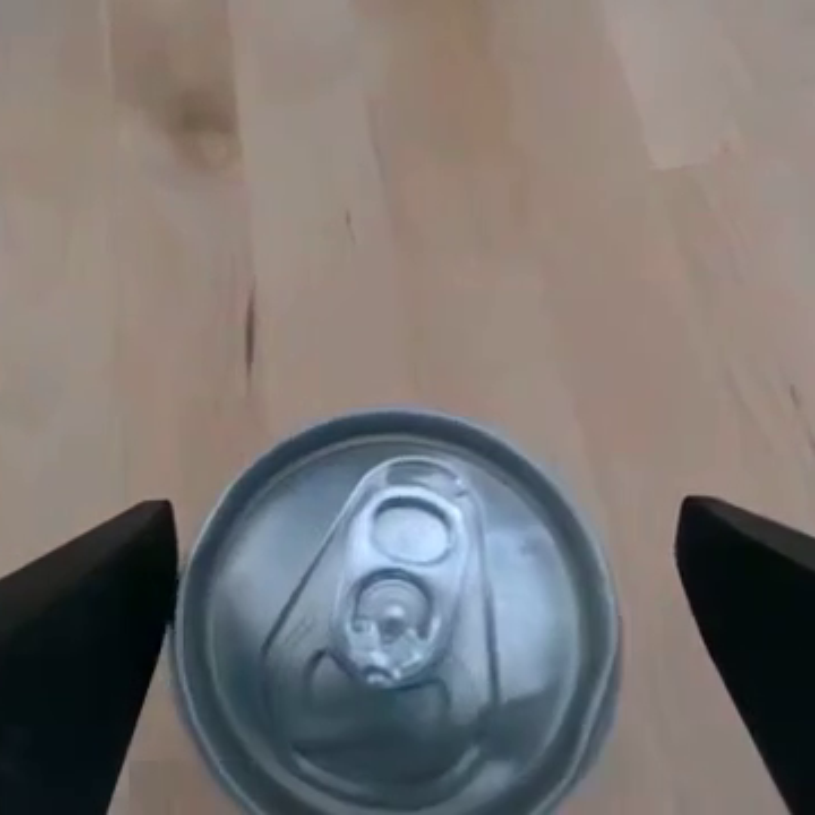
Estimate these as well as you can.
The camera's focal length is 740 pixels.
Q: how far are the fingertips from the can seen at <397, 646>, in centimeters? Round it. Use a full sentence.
From the fingertips, the distance to the can seen at <397, 646> comes to 2cm.

